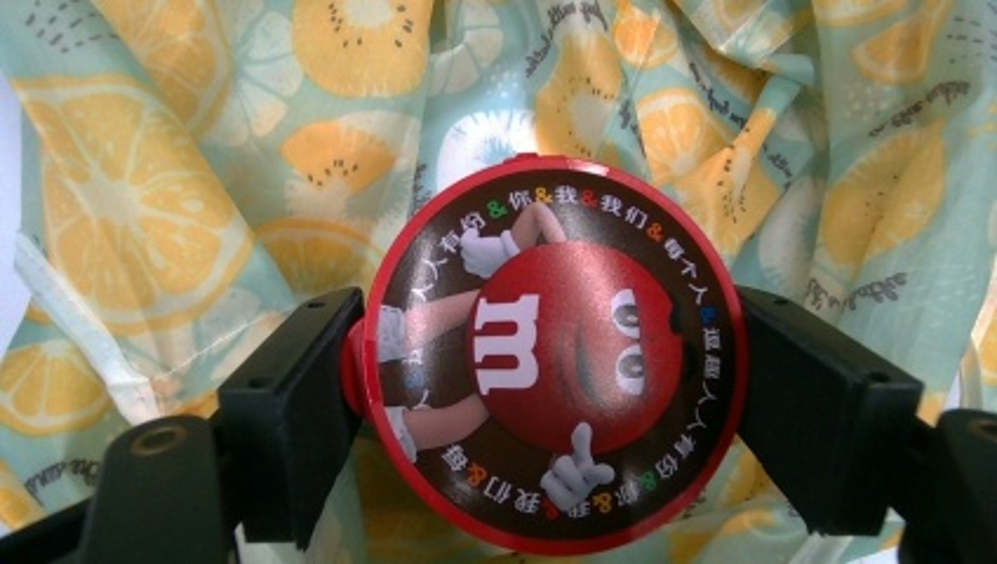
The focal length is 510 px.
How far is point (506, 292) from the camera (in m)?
0.08
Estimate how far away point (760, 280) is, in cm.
16.5
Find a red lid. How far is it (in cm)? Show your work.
Position in the image: (556, 353)
Edges: (363, 356), (744, 356)
Span in pixels = 744 - 363 = 381 px
Actual span ~ 6.1 cm
Depth = focal length * actual span / span in pixels = 510 * 6.1 / 381 = 8.2 cm
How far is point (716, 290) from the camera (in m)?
0.08
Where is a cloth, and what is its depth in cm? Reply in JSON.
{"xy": [250, 128], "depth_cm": 13.6}
